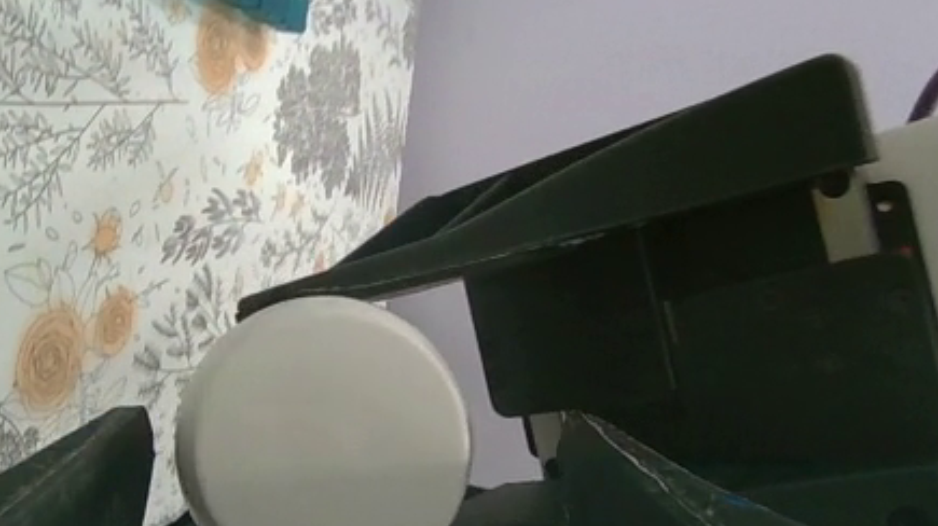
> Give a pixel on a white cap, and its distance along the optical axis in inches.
(322, 445), 4.7 in
